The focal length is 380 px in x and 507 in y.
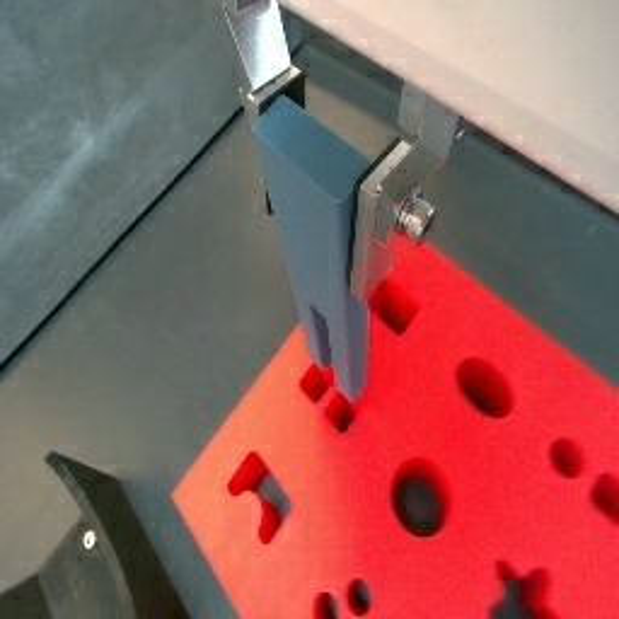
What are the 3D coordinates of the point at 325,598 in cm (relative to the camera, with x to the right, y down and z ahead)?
(1.4, 13.0, 22.4)

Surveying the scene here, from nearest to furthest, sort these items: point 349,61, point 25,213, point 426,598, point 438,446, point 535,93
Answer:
point 535,93 < point 426,598 < point 438,446 < point 25,213 < point 349,61

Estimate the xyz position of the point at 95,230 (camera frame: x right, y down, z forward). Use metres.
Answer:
(-0.226, -0.064, 0.410)

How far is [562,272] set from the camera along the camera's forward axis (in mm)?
308

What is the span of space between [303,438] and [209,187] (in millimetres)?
261

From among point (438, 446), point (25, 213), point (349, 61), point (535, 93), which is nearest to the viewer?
point (535, 93)

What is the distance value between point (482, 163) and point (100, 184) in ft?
1.307

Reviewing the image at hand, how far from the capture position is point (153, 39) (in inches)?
16.60

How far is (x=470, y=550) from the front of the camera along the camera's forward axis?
20.9 centimetres

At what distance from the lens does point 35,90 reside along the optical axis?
15.12 inches

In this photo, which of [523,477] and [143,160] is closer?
[523,477]

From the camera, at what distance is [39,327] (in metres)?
0.396

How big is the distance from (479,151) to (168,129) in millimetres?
337

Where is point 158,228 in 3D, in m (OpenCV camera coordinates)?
(-0.159, -0.067, 0.414)

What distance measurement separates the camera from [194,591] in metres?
0.274

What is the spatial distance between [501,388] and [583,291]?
11.9 cm

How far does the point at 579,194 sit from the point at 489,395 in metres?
0.180

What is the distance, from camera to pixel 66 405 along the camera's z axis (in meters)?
0.352

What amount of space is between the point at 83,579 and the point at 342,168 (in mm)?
314

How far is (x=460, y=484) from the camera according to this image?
8.76 inches

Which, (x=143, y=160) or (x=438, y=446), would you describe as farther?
(x=143, y=160)

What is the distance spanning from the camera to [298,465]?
0.801ft
